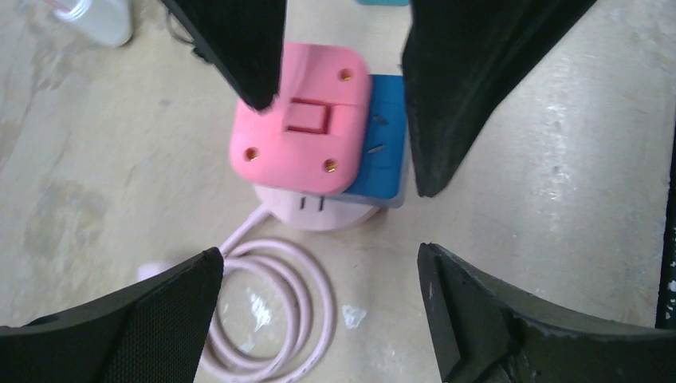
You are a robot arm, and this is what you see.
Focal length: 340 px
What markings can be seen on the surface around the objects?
Whitish specks and blotchy stains
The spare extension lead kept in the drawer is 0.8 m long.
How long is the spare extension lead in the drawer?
The spare extension lead is 0.8 m long.
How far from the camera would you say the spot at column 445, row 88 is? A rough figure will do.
62 mm
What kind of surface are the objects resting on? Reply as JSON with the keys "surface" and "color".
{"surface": "flat, worn surface", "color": "grey-beige"}
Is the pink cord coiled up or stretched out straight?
Most of the pink cord is coiled up in loops.
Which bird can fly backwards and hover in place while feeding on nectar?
A hummingbird
